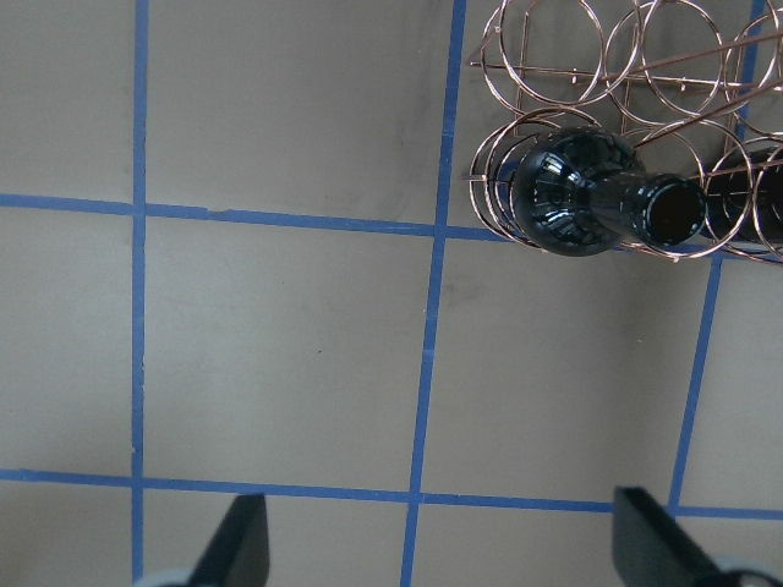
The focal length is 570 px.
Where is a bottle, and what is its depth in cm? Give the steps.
Location: (585, 196)
Opposite edges: (608, 133), (608, 248)
Size in pixels = 248 - 133 = 115 px
Real size ≈ 6.0 cm
Depth = focal length · real size / size in pixels = 570 · 6.0 / 115 = 29.7 cm
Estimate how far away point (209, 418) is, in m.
0.493
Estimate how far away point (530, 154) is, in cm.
30.8
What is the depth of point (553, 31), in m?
0.441
